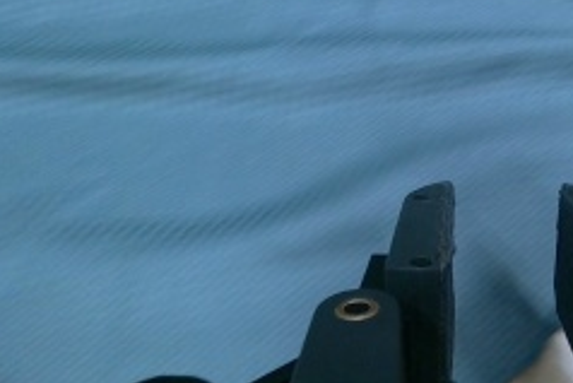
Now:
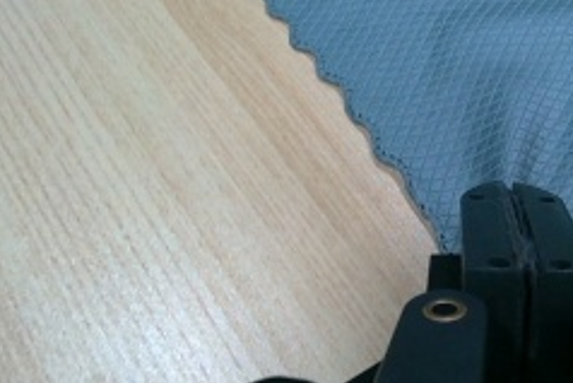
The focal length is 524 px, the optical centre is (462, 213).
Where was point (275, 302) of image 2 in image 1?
out of view
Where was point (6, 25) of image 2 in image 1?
out of view
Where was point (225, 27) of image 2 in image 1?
out of view
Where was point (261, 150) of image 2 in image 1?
out of view
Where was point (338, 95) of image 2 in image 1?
out of view
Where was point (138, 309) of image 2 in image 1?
out of view
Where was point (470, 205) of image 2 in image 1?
on the gripper
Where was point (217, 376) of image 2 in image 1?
out of view
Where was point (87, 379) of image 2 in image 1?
out of view
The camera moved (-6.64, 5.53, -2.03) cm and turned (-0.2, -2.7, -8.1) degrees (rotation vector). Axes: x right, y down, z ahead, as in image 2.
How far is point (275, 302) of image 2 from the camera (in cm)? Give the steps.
In image 1: out of view, so can't triangulate
Depth ≈ 10.9 cm
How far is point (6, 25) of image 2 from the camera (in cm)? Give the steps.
In image 1: out of view, so can't triangulate
Depth ≈ 13.9 cm
